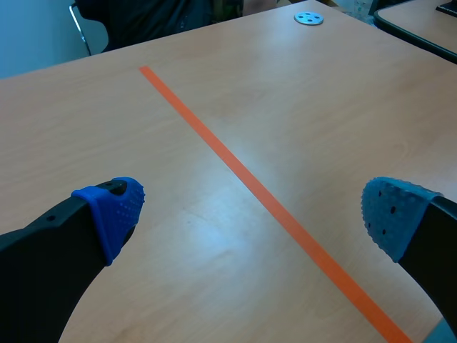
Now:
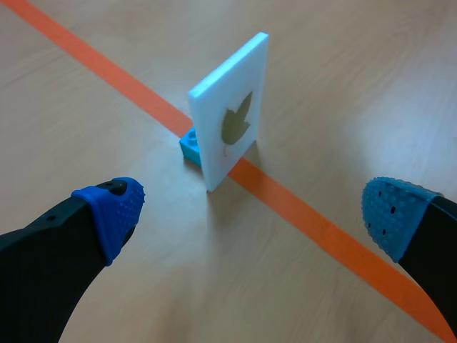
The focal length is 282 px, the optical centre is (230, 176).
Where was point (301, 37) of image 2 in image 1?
[330, 137]
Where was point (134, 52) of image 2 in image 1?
[225, 129]
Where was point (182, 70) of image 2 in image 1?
[252, 144]
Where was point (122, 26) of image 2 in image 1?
[220, 112]
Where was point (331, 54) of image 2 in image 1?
[348, 151]
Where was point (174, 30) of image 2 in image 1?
[251, 119]
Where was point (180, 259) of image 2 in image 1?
[232, 248]
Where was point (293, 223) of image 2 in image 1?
[301, 245]
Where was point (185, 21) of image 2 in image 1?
[259, 115]
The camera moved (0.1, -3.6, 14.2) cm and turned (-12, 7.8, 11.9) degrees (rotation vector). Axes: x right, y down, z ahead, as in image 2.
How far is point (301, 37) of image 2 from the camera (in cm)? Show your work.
In image 1: (330, 137)
Lens distortion: small
Without the rotation = (330, 137) rotated by (12, -7.8, -11.9) degrees = (277, 60)
Disparity in x = 277 - 301 = -24 px
Pixels from centre = 277 - 230 = 47 px
Depth = (focal length · move right - pixels from centre · move ahead) / disparity = (282 · 0.1 - 47 · 14.2) / (-24) = (28.2 - 667.4) / (-24) = -639.2 / (-24) = 26.6 cm
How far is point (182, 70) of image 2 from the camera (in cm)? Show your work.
In image 1: (252, 144)
Lens distortion: small
Without the rotation = (252, 144) rotated by (12, -7.8, -11.9) degrees = (200, 82)
Disparity in x = 200 - 182 = 18 px
Pixels from centre = 200 - 230 = -30 px
Depth = (focal length · move right - pixels from centre · move ahead) / disparity = (282 · 0.1 - (-30) · 14.2) / 18 = (28.2 - (-426)) / 18 = 454.2 / 18 = 25.2 cm
